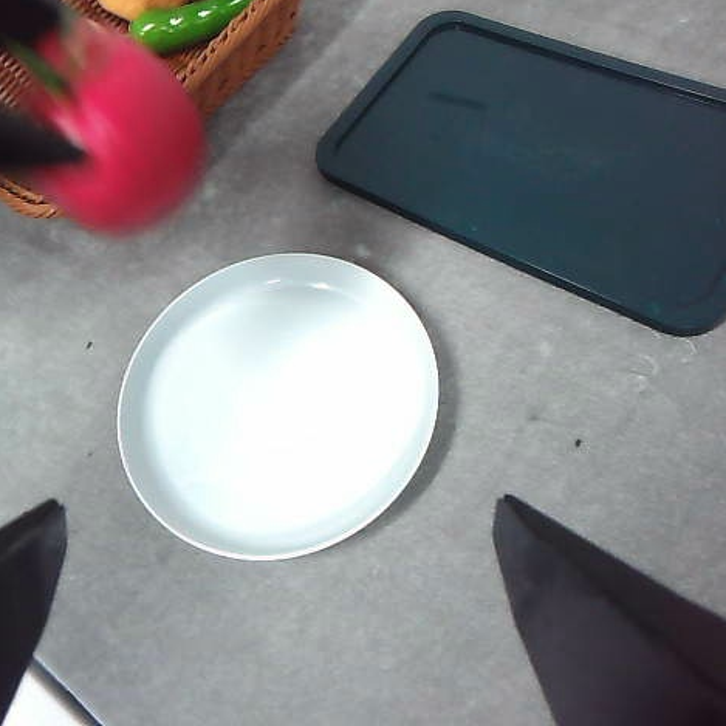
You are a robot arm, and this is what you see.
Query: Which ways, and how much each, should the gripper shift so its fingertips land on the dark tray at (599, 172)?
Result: Right: 19.2 centimetres, up: 2.0 centimetres, forward: 32.8 centimetres.
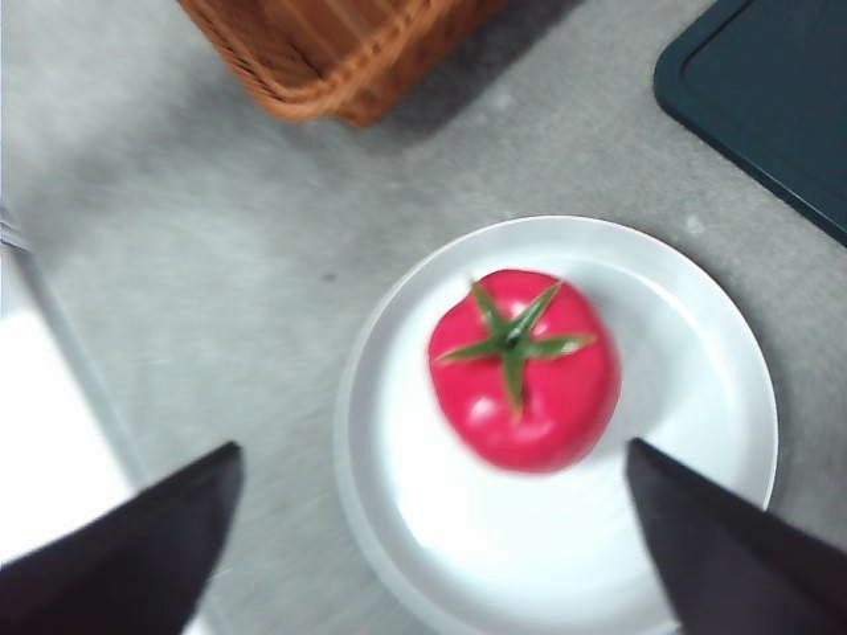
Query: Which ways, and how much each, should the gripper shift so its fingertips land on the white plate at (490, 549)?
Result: Right: 2.4 centimetres, down: 11.9 centimetres, forward: 10.4 centimetres.
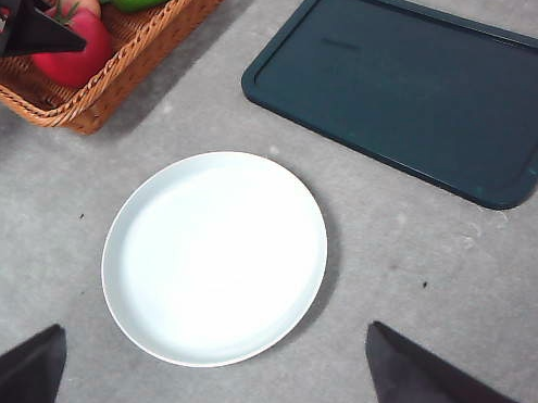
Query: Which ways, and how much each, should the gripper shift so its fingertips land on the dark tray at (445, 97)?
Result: Right: 19.5 centimetres, up: 1.9 centimetres, forward: 32.5 centimetres.
